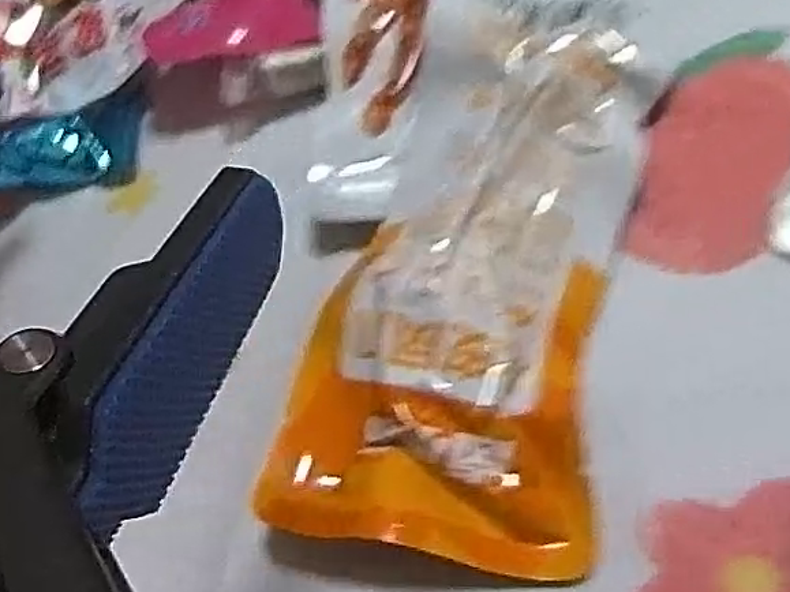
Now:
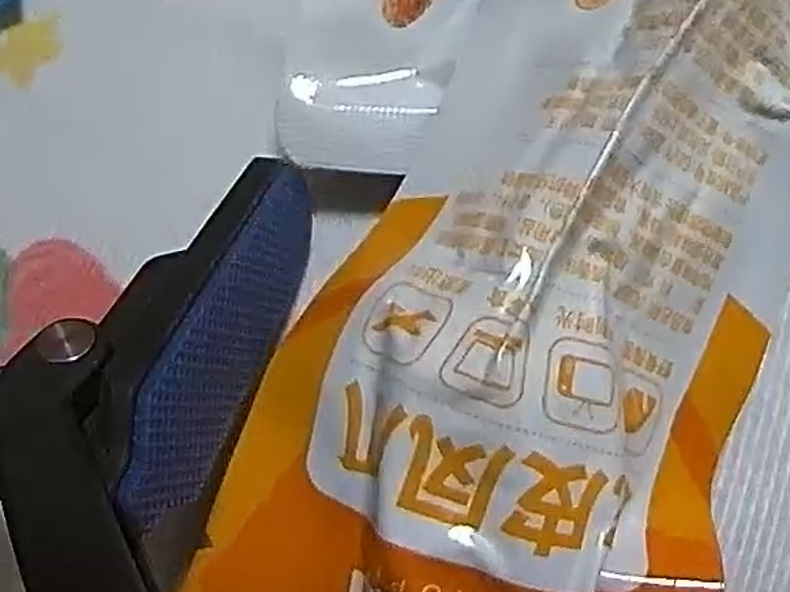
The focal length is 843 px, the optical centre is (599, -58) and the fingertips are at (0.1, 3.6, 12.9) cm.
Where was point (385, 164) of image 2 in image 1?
[374, 214]
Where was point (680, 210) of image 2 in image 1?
[534, 206]
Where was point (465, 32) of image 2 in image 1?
[412, 134]
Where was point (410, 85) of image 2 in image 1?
[384, 168]
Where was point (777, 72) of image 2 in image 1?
[584, 127]
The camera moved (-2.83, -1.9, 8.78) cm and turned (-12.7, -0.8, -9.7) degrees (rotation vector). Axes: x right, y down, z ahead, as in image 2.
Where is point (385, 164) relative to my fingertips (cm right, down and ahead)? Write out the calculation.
In image 1: (374, 214)
Lens distortion: too large to triangulate
Depth: about 11.4 cm
Right of the camera = (x - centre x) * depth / focal length = (385 - 599) * 11.4 / 843 = -2.9 cm
Down from the camera = (y - centre y) * depth / focal length = (164 - (-58)) * 11.4 / 843 = 3.0 cm
From the fingertips = (right, down, depth) - fingertips = (-2.9, 3.0, 11.4) - (0.1, 3.6, 12.9) = (-3.0, -0.6, -1.5) cm
Would the fingertips close on that exact spot? maybe
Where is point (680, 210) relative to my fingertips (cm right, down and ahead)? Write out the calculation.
In image 1: (534, 206)
Lens distortion: small
With the camera's turn undone = (534, 206) rotated by (12.7, 0.8, 9.7) degrees = (522, -1)
Parallax in y = -1 - 210 = -211 px
Pixels from centre = -1 - (-58) = 57 px
Depth = (focal length * move down - pixels from centre * move ahead) / parallax = (843 * (-1.9) - 57 * 8.78) / (-211) = (-1601.7 - 500.46) / (-211) = -2102.16 / (-211) = 10.0 cm
Right of the camera = (x - centre x) * depth / focal length = (680 - 599) * 10.0 / 843 = 1.0 cm
Down from the camera = (y - centre y) * depth / focal length = (210 - (-58)) * 10.0 / 843 = 3.2 cm
From the fingertips = (right, down, depth) - fingertips = (1.0, 3.2, 10.0) - (0.1, 3.6, 12.9) = (0.9, -0.4, -2.9) cm
Would the fingertips close on that exact spot? maybe
